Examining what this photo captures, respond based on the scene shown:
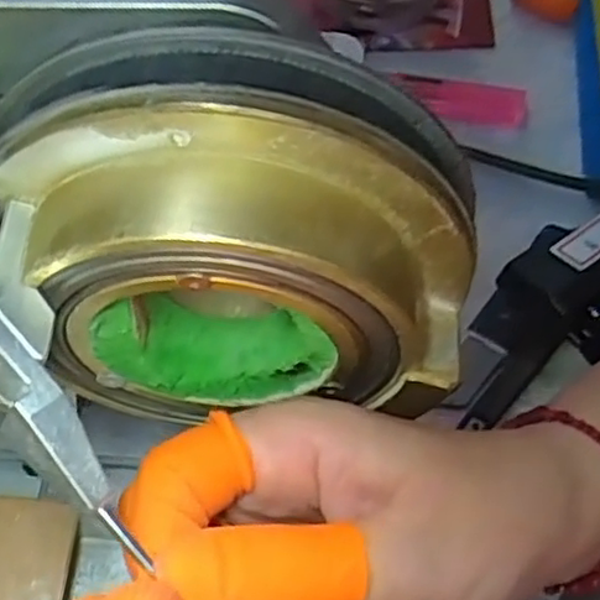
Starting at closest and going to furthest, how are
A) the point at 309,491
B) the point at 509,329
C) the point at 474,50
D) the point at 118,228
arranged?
the point at 118,228, the point at 309,491, the point at 509,329, the point at 474,50

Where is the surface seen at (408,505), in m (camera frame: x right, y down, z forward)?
(0.023, 0.044, 0.176)

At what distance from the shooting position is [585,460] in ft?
0.680

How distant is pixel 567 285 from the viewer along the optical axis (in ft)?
0.952

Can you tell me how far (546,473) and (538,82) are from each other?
28.7 cm

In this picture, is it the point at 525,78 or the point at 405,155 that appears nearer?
the point at 405,155

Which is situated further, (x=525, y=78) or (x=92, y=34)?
(x=525, y=78)

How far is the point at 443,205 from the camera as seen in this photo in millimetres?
177

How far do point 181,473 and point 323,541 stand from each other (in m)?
0.034

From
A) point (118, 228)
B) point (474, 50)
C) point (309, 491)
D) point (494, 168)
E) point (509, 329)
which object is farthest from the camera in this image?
point (474, 50)

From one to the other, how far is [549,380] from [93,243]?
0.245 metres

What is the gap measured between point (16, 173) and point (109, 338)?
1.74 inches

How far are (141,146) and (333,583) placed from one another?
97mm

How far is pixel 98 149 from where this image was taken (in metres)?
0.165

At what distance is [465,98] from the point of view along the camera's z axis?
0.418 m

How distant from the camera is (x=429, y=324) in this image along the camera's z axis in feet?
0.675

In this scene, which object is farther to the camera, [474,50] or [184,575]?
[474,50]

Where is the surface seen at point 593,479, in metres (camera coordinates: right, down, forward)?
(0.072, 0.045, 0.204)

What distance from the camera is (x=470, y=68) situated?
0.437 m

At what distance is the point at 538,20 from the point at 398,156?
326mm

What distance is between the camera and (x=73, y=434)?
165 millimetres

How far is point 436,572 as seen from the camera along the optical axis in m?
0.171

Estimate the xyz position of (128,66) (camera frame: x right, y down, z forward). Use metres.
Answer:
(-0.035, -0.047, 0.170)
